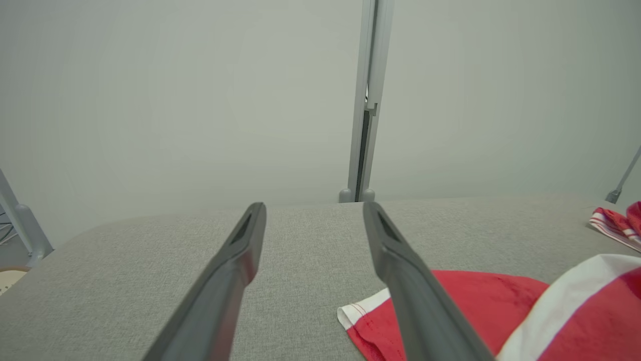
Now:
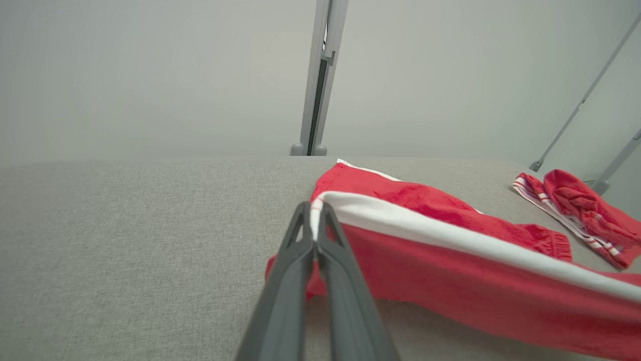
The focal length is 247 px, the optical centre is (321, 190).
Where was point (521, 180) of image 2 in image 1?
[599, 216]
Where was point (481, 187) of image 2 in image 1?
[552, 226]
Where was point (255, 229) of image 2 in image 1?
[319, 278]
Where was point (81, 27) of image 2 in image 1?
[166, 106]
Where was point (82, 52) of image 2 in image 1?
[165, 125]
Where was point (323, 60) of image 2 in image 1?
[366, 111]
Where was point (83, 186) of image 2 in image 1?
[167, 239]
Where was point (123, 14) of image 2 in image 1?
[198, 93]
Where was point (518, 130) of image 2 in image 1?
[583, 159]
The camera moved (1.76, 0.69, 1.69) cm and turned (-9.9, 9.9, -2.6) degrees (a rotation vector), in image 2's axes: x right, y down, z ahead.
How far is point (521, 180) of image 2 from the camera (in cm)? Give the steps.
In image 1: (599, 216)
Lens distortion: too large to triangulate
Depth by eye ~ 44.4 cm
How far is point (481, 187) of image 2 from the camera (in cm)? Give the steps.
In image 1: (552, 226)
Lens distortion: too large to triangulate
Depth by eye ~ 43.7 cm
